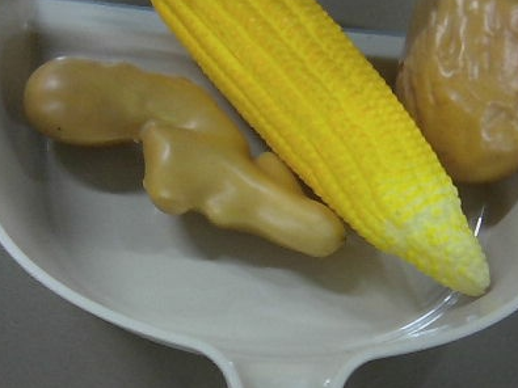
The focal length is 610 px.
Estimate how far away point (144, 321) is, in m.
0.238
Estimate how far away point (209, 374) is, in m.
0.236
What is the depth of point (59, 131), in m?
0.232
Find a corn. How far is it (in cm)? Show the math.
Pixel: (257, 34)
Edge pixels: (282, 157), (377, 72)
Size in the image = √((377 - 282)² + (157 - 72)²) = 127 px
Real size ≈ 4.7 cm
Depth = focal length · real size / size in the image = 610 · 4.7 / 127 = 22.6 cm
